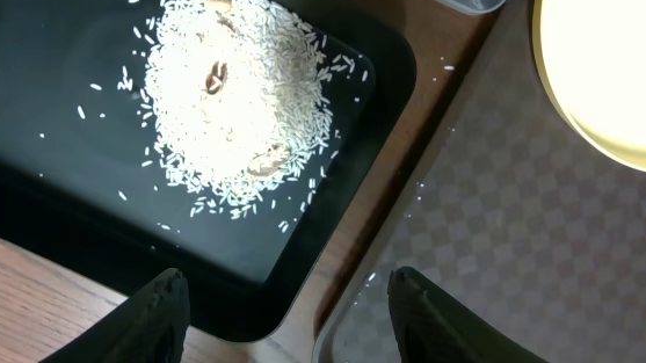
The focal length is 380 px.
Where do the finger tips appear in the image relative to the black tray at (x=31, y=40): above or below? below
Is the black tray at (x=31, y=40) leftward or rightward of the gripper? left
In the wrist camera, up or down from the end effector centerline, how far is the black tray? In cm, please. up: 3.7 centimetres
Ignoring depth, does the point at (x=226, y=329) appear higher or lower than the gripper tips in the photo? lower
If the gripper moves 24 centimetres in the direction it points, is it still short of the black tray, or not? no
